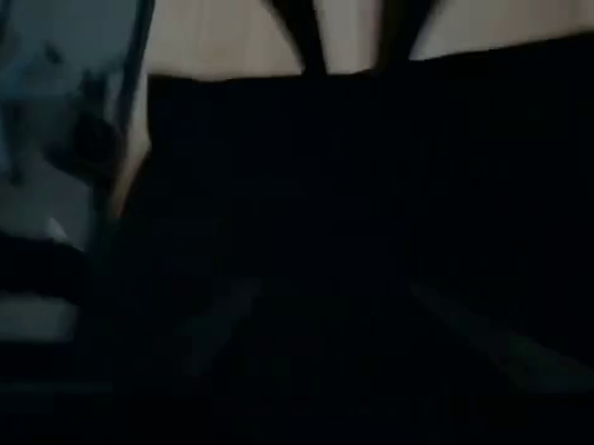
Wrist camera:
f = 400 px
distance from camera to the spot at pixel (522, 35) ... 25.8 centimeters
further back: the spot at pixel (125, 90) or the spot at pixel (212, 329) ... the spot at pixel (125, 90)
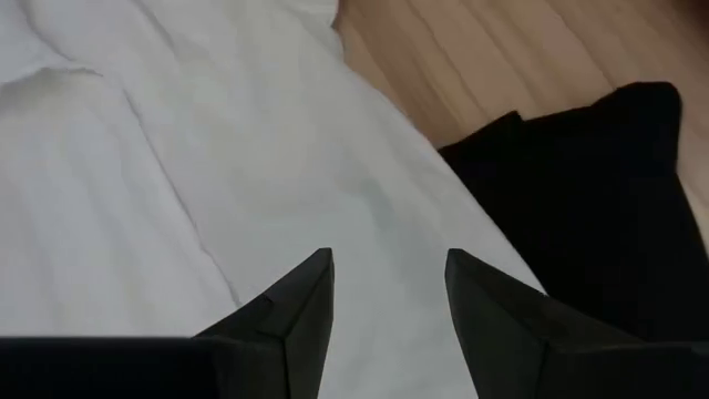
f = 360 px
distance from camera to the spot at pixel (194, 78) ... 30.6 centimeters
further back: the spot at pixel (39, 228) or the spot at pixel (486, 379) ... the spot at pixel (39, 228)
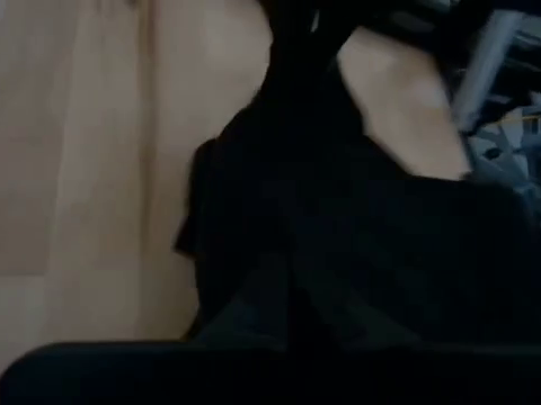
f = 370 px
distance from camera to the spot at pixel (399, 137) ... 35.2 centimeters
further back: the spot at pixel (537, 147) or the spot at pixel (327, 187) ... the spot at pixel (537, 147)
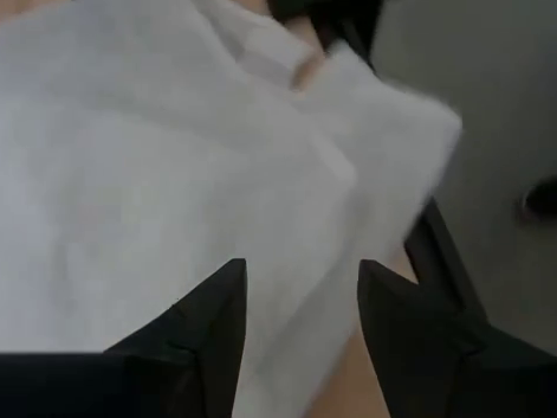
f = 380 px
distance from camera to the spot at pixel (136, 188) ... 16.8 centimeters
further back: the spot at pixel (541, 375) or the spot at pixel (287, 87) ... the spot at pixel (287, 87)
